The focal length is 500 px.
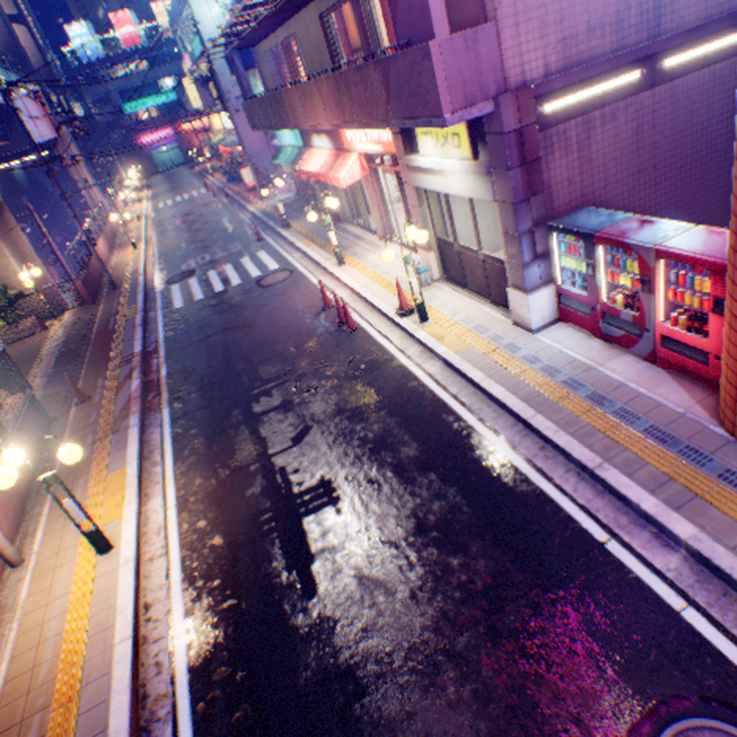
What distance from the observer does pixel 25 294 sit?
18.8 meters

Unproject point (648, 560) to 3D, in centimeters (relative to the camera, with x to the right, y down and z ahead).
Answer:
(318, 216, 576)

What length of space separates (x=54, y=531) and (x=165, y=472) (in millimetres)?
1963

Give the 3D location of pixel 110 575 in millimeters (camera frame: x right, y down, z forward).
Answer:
(-3811, 3048, 7750)

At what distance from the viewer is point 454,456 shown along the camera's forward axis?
26.3 feet

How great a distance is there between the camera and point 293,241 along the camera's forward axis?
20.7m

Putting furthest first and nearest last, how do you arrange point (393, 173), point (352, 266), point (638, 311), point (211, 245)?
point (211, 245) → point (352, 266) → point (393, 173) → point (638, 311)

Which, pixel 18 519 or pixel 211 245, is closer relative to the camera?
pixel 18 519

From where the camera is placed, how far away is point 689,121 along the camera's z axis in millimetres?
9418

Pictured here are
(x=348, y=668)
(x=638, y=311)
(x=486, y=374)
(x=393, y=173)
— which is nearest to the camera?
(x=348, y=668)

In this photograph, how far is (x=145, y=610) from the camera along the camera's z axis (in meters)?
7.28

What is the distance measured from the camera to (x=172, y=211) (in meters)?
38.8

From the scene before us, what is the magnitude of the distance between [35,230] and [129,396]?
57.4m

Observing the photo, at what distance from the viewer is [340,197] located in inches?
788

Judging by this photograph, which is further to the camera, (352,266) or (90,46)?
(90,46)

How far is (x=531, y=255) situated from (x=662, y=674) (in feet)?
21.6

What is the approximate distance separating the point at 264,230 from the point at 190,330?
1048 centimetres

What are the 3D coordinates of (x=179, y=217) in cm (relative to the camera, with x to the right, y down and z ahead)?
(-1327, -1073, 3522)

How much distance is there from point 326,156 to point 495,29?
34.7 ft

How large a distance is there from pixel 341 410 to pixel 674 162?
326 inches

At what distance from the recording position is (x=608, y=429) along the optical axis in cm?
725

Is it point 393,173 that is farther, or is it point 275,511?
point 393,173

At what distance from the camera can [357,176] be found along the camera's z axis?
14952mm
